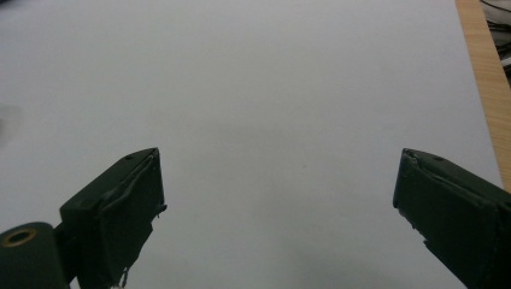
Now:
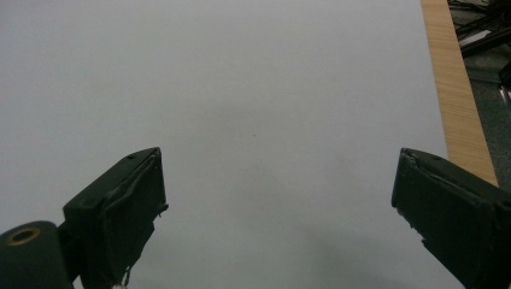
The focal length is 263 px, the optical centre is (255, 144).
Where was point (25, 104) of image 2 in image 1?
[92, 129]
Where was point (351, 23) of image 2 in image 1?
[393, 55]
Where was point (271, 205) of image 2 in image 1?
[323, 236]
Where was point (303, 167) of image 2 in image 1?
[353, 200]
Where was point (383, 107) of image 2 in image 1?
[431, 141]
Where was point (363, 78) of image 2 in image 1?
[408, 111]
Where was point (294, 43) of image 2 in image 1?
[338, 75]
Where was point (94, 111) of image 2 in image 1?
[152, 137]
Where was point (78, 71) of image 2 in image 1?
[137, 99]
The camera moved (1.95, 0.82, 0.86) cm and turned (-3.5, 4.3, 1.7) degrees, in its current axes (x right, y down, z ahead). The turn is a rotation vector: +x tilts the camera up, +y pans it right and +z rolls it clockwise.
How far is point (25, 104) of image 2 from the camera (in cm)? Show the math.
In image 1: (92, 129)
Lens distortion: small
With the camera's turn undone = (92, 129) rotated by (3.5, -4.3, -1.7) degrees = (62, 117)
Disparity in x = 62 - 25 = 37 px
Pixels from centre = 62 - 255 = -193 px
Depth = (focal length * move right - pixels from centre * move ahead) / disparity = (263 * 1.95 - (-193) * 0.86) / 37 = (512.85 - (-165.98)) / 37 = 678.83 / 37 = 18.3 cm
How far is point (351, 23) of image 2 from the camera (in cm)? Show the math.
In image 1: (393, 55)
Lens distortion: small
With the camera's turn undone = (393, 55) rotated by (3.5, -4.3, -1.7) degrees = (369, 36)
Disparity in x = 369 - 351 = 18 px
Pixels from centre = 369 - 255 = 114 px
Depth = (focal length * move right - pixels from centre * move ahead) / disparity = (263 * 1.95 - 114 * 0.86) / 18 = (512.85 - 98.04) / 18 = 414.81 / 18 = 23.0 cm
